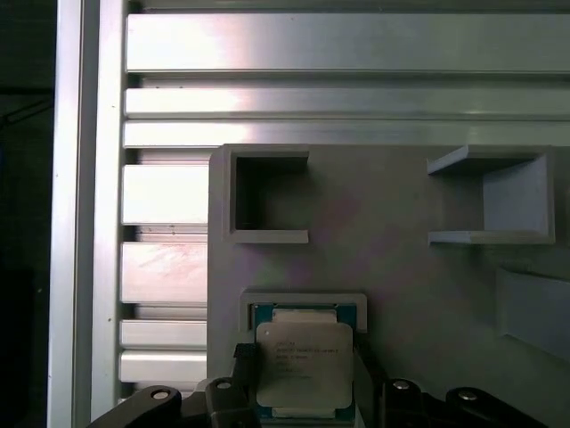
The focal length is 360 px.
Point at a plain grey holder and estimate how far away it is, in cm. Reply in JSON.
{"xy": [515, 176], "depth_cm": 14.8}
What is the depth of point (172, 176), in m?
0.182
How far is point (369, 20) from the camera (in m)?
0.183
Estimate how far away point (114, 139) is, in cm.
18.3
